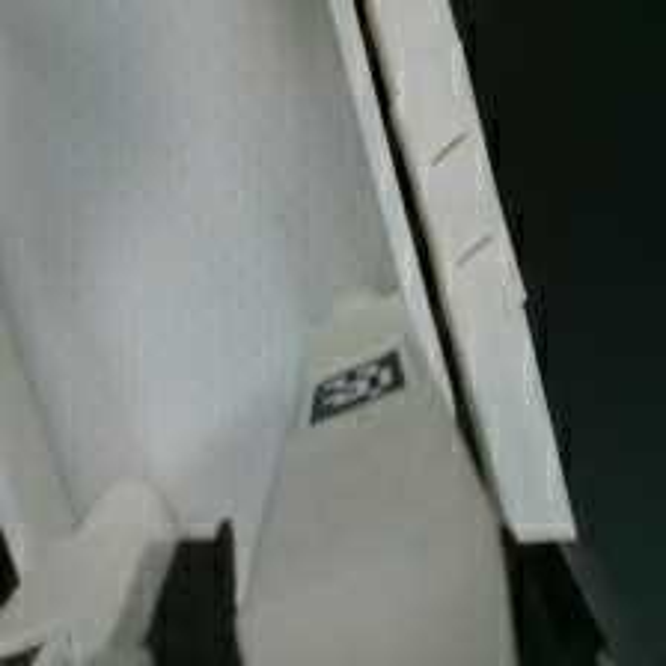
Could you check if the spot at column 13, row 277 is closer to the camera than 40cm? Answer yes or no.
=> yes
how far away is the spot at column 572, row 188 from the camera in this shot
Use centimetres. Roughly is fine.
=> 17cm
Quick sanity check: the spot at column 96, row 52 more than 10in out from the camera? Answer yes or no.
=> no
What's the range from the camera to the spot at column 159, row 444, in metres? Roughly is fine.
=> 0.19m
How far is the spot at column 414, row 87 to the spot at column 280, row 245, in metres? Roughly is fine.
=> 0.06m
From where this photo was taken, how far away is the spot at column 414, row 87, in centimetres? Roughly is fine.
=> 14cm
